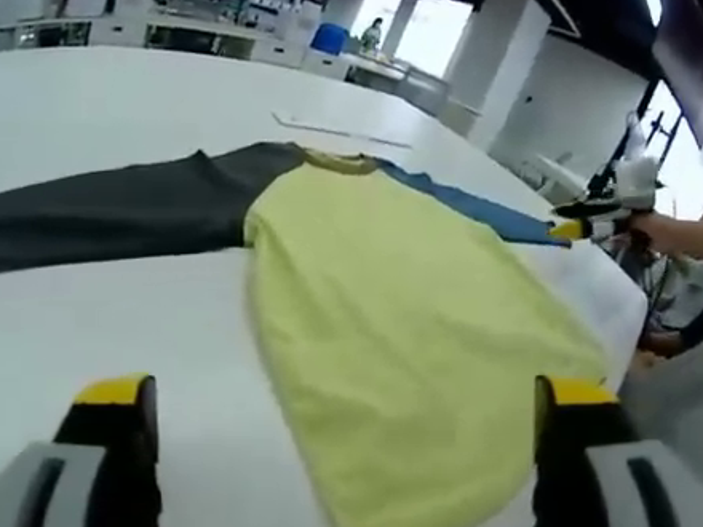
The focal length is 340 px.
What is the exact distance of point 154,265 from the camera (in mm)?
201

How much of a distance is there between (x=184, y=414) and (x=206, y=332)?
5.5 centimetres

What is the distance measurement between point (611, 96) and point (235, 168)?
540.9 centimetres

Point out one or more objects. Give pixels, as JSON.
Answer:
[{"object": "white table", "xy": [56, 104]}]

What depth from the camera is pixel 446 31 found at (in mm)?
4862

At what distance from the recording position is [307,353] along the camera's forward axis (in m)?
0.196

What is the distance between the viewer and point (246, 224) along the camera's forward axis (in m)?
0.262

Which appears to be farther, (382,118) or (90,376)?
(382,118)

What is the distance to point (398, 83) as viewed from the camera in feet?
9.363

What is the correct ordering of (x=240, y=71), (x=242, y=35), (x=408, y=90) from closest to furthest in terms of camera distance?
(x=240, y=71), (x=242, y=35), (x=408, y=90)

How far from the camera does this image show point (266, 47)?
1.990 m

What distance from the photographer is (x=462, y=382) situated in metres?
0.221

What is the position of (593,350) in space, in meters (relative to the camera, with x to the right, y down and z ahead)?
(0.288, 0.109, 0.316)

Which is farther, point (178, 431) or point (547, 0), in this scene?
point (547, 0)

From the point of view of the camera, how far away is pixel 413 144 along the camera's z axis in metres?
0.704

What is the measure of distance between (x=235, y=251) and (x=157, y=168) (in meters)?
0.137

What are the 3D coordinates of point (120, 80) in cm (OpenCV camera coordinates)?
(-43.6, -33.6, 45.4)

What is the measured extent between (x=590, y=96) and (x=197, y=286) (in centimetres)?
553.8
